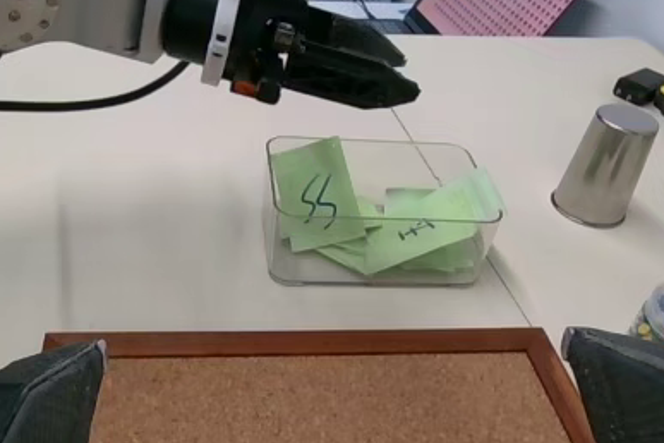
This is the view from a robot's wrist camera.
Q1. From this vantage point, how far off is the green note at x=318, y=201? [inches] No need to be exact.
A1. It's roughly 18in from the lens.

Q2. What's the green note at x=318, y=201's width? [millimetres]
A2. Roughly 52mm.

